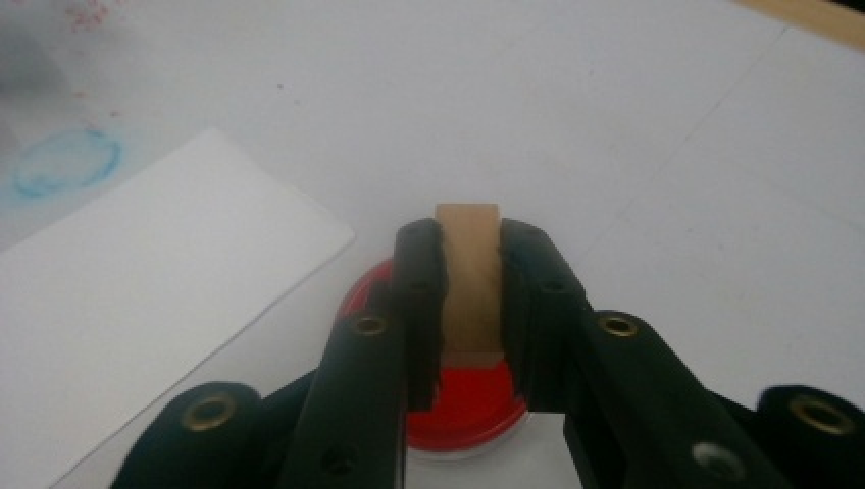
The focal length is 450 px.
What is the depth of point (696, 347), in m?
0.17
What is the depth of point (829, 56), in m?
0.28
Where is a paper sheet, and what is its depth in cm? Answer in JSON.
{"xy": [139, 282], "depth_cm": 18.5}
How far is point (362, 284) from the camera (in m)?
0.17
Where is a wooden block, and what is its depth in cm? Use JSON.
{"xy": [470, 223], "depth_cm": 10.6}
